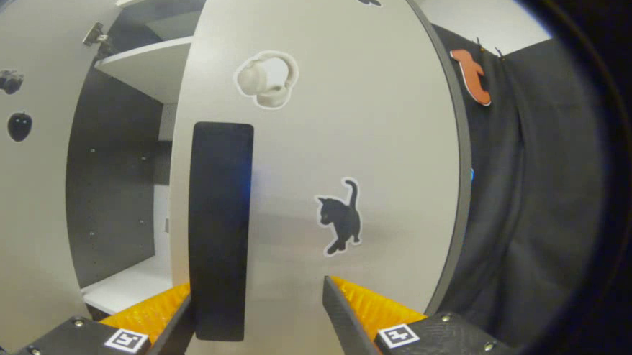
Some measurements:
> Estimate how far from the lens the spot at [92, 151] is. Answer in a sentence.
The spot at [92, 151] is at a depth of 9.5 inches.
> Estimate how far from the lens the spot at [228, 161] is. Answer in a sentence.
The spot at [228, 161] is at a depth of 4.3 inches.
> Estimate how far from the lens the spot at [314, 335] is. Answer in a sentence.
The spot at [314, 335] is at a depth of 6.4 inches.
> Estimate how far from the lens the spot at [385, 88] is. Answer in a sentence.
The spot at [385, 88] is at a depth of 7.3 inches.
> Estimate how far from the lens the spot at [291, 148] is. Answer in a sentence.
The spot at [291, 148] is at a depth of 6.4 inches.
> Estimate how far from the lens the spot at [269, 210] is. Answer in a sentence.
The spot at [269, 210] is at a depth of 6.2 inches.
